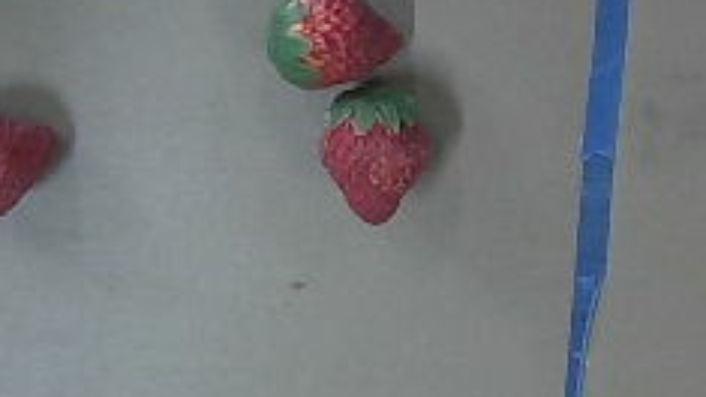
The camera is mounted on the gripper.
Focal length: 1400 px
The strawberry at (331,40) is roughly 3.1 cm across.
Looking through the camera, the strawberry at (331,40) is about 39.4 cm away.
